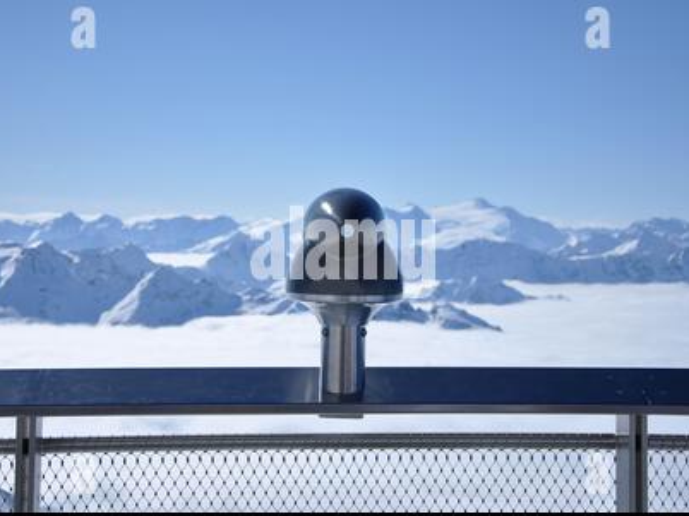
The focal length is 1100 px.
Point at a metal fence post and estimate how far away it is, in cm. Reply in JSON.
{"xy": [28, 463], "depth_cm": 247.7}
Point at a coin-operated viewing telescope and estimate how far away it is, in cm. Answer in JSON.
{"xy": [343, 282], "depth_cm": 256.0}
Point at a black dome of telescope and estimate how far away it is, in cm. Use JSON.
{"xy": [343, 285], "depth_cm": 256.0}
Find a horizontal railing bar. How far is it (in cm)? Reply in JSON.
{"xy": [329, 439], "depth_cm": 265.8}
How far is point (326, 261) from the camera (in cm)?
256.9
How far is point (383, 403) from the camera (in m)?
2.452
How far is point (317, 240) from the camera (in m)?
2.592
